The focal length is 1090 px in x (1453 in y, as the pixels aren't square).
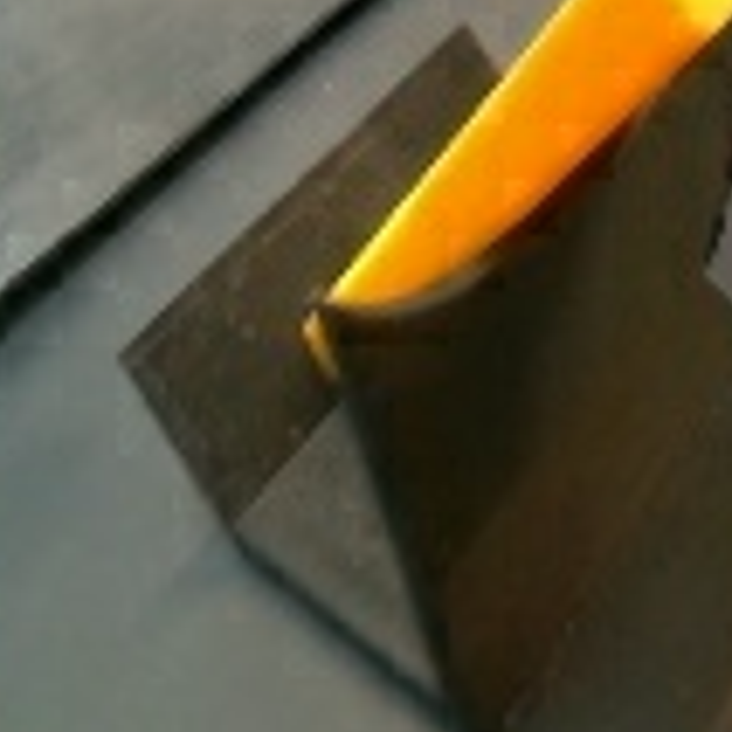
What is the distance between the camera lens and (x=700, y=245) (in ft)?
0.71

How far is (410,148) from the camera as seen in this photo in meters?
0.29

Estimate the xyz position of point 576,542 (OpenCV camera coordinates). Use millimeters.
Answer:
(40, 25, 207)

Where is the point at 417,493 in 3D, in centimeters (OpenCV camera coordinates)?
(0.9, 1.5, 17.7)

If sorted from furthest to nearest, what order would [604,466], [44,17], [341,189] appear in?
1. [44,17]
2. [341,189]
3. [604,466]

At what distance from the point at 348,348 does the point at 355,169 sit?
0.12m

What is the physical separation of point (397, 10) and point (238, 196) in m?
0.10

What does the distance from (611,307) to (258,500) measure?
94mm

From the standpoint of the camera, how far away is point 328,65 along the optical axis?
41.1cm

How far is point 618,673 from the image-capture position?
0.20m

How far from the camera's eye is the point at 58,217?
0.37 meters

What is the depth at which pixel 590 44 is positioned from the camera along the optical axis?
0.14m

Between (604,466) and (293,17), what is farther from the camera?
(293,17)

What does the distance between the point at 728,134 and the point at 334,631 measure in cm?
11.2

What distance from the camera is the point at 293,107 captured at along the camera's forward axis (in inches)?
15.75

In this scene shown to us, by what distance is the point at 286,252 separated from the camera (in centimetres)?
27.0

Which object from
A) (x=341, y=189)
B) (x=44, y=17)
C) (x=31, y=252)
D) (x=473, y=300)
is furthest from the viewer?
(x=44, y=17)

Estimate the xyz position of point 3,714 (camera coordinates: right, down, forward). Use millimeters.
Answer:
(-80, 57, 253)

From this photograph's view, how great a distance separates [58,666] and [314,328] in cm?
8.1

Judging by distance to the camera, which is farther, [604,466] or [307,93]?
[307,93]

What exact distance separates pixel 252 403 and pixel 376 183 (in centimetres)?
5.6

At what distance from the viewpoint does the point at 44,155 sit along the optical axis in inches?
14.92
